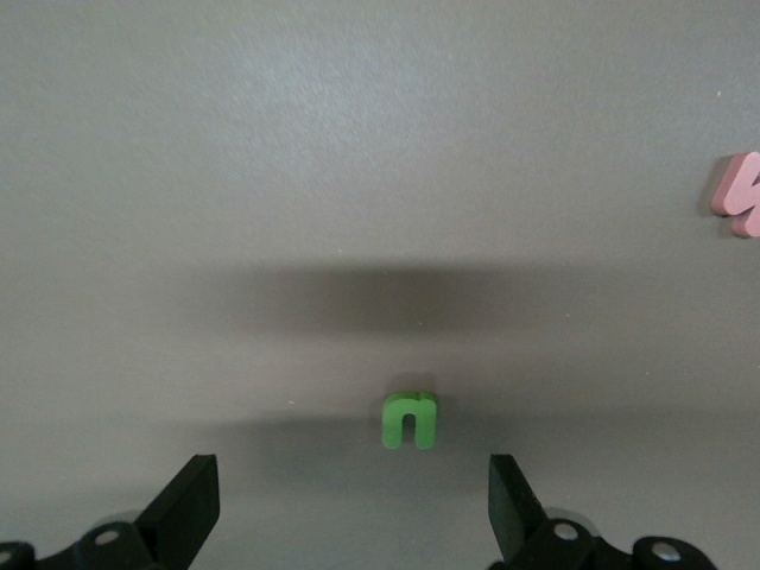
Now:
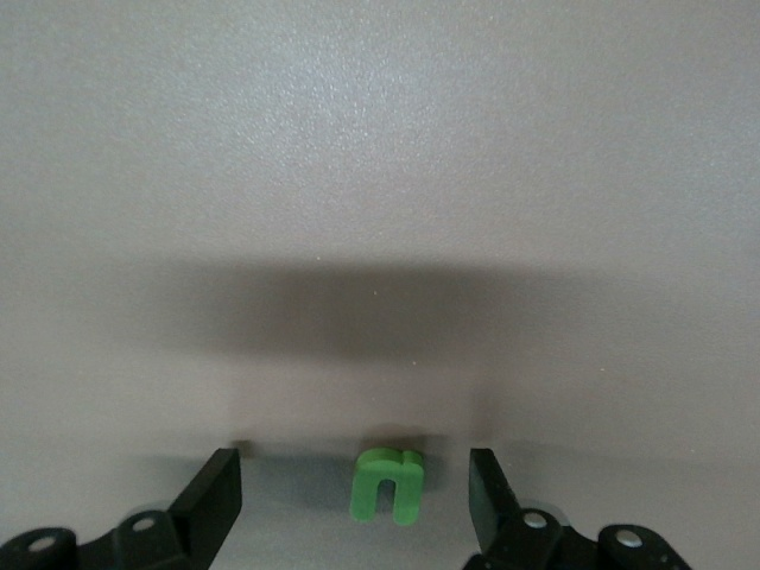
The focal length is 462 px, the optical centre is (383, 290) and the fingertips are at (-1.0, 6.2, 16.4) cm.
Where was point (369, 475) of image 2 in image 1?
[395, 412]
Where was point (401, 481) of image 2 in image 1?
[420, 415]
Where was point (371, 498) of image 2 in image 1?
[397, 430]
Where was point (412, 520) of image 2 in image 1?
[431, 444]
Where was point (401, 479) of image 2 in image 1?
[420, 413]
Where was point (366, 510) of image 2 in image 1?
[395, 439]
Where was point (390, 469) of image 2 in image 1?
[410, 406]
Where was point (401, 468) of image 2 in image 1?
[419, 404]
